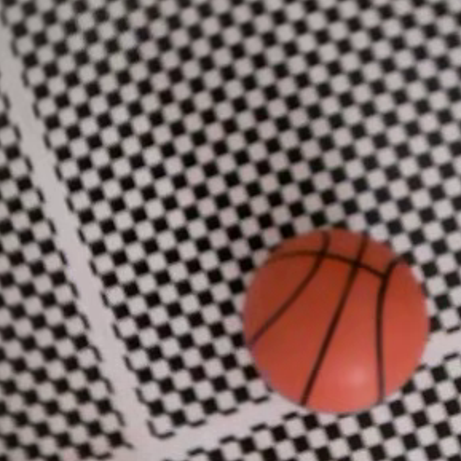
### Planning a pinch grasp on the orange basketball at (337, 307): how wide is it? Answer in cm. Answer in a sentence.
The real width of the orange basketball at (337, 307) is roughly 5.5 cm.

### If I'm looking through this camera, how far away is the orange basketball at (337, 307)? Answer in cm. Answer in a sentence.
The distance between the lens and the orange basketball at (337, 307) is 15.8 cm.

